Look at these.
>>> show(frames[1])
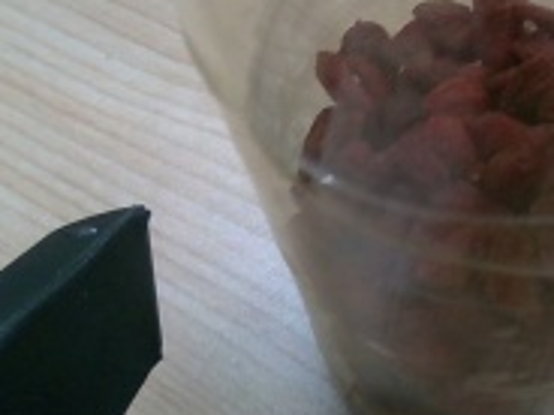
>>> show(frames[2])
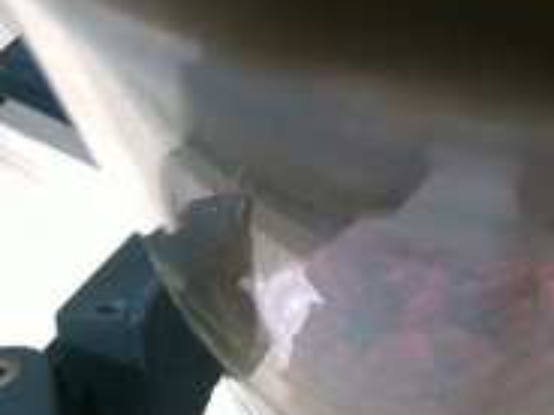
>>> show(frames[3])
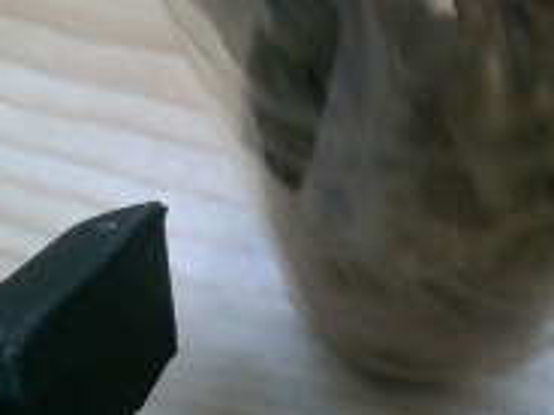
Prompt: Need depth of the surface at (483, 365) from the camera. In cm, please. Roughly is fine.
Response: 11 centimeters

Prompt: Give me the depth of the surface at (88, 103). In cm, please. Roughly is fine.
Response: 15 centimeters

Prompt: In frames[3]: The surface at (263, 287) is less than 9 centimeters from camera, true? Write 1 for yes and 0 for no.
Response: 0

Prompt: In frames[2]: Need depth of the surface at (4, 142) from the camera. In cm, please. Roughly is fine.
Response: 26 centimeters

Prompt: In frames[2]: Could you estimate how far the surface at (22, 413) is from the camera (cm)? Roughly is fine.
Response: 6 centimeters

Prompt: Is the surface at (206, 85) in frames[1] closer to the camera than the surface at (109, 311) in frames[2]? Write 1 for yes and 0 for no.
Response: 0

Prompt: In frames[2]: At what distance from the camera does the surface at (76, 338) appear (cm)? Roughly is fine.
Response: 7 centimeters

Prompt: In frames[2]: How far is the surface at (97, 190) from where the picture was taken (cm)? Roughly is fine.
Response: 24 centimeters

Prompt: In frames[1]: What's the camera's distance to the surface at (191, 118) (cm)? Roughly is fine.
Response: 18 centimeters

